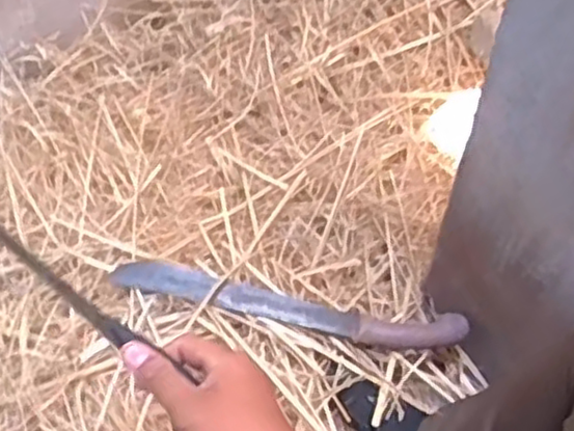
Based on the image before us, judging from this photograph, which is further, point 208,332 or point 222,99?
point 222,99

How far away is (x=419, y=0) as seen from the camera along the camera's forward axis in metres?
1.215

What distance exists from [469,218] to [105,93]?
49.6 centimetres

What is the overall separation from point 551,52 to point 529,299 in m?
0.288

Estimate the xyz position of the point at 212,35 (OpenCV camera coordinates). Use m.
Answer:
(-0.106, -0.250, 1.096)

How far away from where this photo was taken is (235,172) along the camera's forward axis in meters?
0.960

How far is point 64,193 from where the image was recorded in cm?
91.8

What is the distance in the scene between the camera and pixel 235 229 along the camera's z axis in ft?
3.004

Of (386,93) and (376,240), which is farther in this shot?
(386,93)

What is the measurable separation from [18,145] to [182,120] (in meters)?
0.210

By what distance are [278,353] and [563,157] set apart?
1.227 ft

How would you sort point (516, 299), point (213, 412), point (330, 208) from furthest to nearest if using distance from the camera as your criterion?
point (330, 208) → point (516, 299) → point (213, 412)

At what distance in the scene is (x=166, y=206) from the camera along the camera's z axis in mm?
922

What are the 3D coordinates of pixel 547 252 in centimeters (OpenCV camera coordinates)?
(24.0, 3.6, 68.5)

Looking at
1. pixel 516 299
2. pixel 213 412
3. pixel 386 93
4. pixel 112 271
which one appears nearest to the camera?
pixel 213 412

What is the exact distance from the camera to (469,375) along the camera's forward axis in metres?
0.901

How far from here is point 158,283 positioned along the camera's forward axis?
33.64 inches

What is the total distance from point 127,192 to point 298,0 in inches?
17.54

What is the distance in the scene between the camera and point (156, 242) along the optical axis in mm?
909

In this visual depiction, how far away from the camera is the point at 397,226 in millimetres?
963

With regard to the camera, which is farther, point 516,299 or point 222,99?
point 222,99

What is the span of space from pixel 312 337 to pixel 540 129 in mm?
352

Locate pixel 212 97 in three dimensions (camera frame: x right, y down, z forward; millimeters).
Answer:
(-100, -155, 1024)
